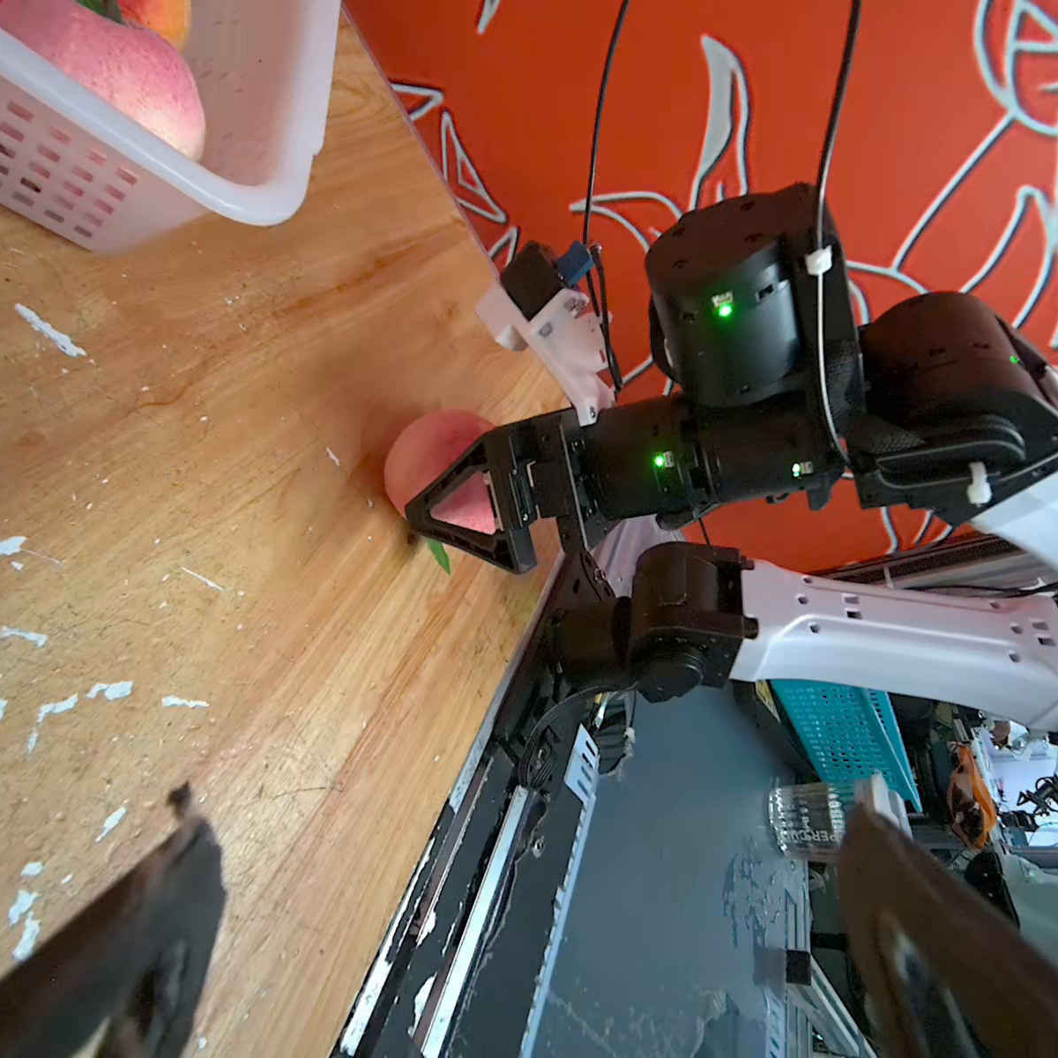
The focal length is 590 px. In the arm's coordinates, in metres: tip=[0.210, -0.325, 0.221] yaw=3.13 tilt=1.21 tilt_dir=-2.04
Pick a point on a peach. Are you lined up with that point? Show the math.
Peach: at (433, 447)
Where the gripper would land, going straight down: (74, 868)
Error right in the picture ≈ 0.101 m
Error up in the picture ≈ 0.199 m
Picture right, in the arm's axes = (cos(yaw), sin(yaw)) = (cos(3.13), sin(3.13)) = (-1.000, 0.012)
Picture up, in the arm's axes = (-sin(yaw), cos(yaw)) = (-0.012, -1.000)
Move = error right × picture right + error up × picture up = 0.101 × (-1.000, 0.012) + 0.199 × (-0.012, -1.000) = (-0.103, -0.198) m
Target = tip + move = (0.210, -0.325) + (-0.103, -0.198) = (0.107, -0.523) m
Distance to move = √((-0.103)² + (-0.198)²) = 0.223 m
Lined up (within 0.02 m)? 0.223 ≥ 0.02, so no
